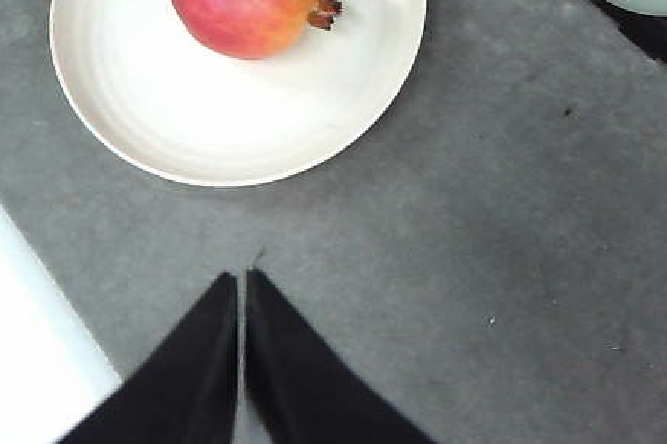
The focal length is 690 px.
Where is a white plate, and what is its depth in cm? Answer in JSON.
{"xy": [200, 116], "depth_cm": 37.3}
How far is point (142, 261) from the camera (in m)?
0.358
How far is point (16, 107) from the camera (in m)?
0.394
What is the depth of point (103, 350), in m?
0.347
